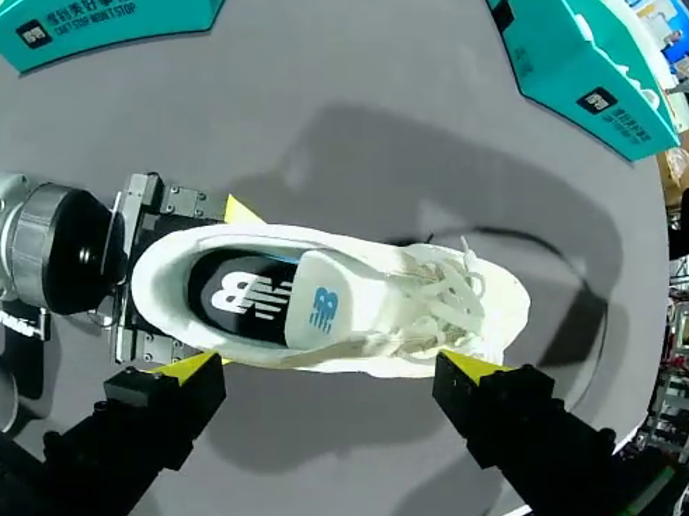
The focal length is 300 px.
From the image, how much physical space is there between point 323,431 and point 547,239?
12.57 inches

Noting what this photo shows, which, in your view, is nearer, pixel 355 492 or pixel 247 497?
pixel 247 497

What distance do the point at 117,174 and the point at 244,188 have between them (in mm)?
135

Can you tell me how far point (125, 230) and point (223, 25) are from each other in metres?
0.264

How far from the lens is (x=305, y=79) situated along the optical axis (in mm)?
253

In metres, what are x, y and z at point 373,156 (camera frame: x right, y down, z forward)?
(0.027, -0.092, 0.259)

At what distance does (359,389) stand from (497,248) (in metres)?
0.192

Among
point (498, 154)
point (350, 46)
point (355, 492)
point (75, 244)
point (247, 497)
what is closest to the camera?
point (75, 244)

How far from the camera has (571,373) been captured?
29.6 centimetres

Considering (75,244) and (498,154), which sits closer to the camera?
(75,244)

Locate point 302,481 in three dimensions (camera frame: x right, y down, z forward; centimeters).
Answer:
(-3.8, 21.9, 22.8)

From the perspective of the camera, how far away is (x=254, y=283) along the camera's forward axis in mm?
196

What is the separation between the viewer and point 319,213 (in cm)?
24.7

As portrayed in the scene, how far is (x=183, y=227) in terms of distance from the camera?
7.33 inches

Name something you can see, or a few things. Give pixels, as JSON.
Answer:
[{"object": "shoe", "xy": [352, 306]}]

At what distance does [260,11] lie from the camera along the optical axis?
0.250m

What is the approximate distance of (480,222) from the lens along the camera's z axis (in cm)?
27.5

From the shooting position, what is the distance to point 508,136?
293mm
